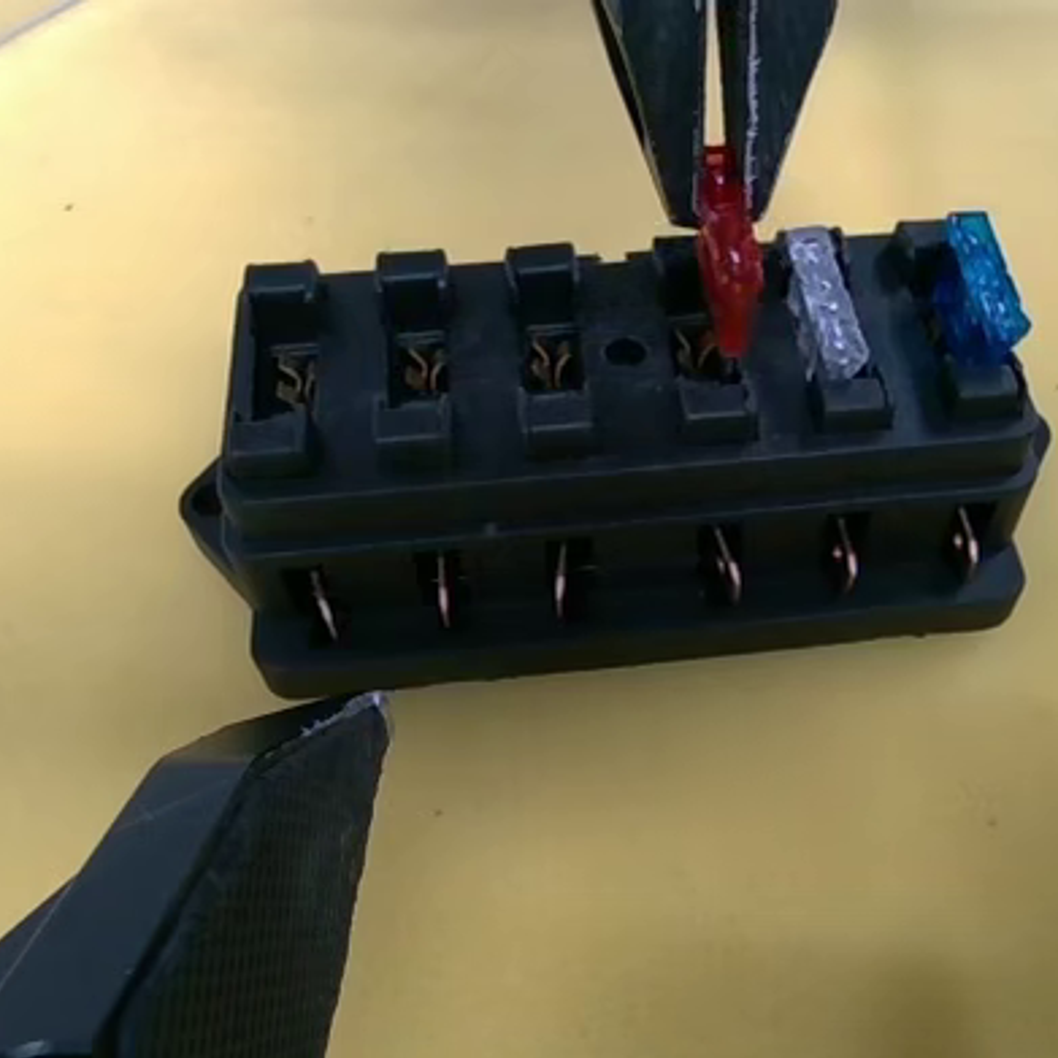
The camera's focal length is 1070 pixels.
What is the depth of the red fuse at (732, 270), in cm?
11.4
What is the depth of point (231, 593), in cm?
14.4
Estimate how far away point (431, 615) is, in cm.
12.7
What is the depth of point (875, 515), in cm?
12.4
